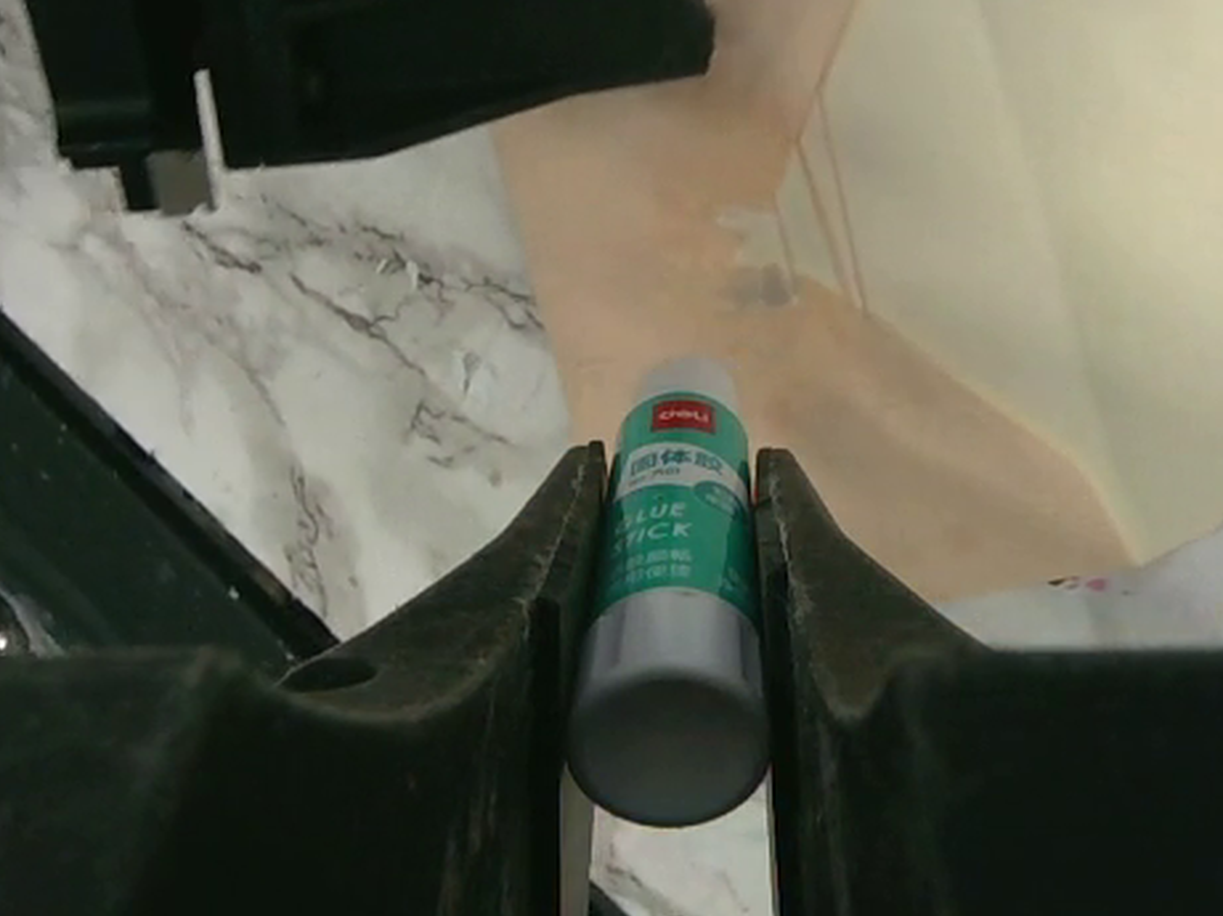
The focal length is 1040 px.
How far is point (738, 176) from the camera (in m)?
0.220
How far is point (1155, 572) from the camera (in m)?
0.198
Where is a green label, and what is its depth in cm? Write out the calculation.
Location: (683, 460)
Edges: (611, 501), (748, 508)
Size in the image = sqrt((748 - 611)^2 + (508 - 501)^2) = 137 px
Real size: about 1.7 cm
Depth = focal length * real size / size in the image = 1040 * 1.7 / 137 = 12.9 cm
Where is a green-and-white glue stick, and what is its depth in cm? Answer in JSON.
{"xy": [669, 718], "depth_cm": 9.6}
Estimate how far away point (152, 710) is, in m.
0.038
